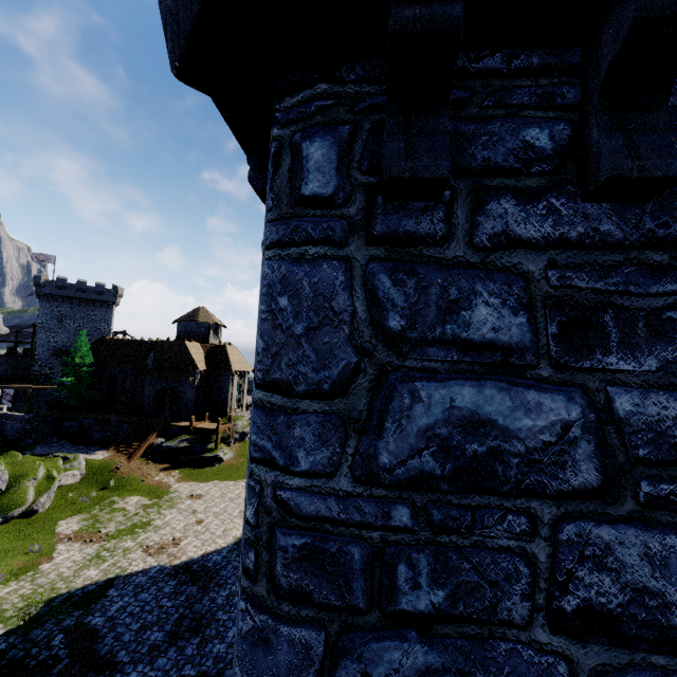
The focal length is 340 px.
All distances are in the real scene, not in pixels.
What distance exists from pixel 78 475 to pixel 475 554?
1402 inches

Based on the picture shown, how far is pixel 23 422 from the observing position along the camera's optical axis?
1351 inches

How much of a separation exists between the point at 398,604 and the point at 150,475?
3537cm

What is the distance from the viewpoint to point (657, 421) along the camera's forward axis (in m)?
1.61

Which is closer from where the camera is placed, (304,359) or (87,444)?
(304,359)

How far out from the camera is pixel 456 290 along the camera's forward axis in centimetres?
174

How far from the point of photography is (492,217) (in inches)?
69.0

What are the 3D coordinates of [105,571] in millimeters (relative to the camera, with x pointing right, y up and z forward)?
(-12339, -12339, 17906)

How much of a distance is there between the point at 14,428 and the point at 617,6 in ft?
156

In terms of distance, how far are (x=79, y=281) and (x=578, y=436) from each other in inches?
2754

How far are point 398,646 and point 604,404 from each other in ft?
5.07

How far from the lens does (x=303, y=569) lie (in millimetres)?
1722

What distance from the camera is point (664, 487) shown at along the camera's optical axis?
5.19 feet

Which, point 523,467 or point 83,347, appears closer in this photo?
point 523,467

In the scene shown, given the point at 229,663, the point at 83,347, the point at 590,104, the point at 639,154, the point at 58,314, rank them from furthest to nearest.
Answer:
the point at 58,314, the point at 83,347, the point at 229,663, the point at 590,104, the point at 639,154

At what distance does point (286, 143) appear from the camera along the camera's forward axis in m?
1.98

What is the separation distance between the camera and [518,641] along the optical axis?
1598 millimetres

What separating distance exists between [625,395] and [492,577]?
109cm

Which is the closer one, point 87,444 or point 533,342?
point 533,342

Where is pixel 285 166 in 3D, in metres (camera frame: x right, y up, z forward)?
(-0.31, 1.00, 1.97)

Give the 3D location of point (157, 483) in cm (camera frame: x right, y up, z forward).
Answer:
(-1590, -1275, 2967)

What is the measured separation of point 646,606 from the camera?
1.55 m

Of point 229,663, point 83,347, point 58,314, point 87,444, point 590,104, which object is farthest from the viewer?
point 58,314
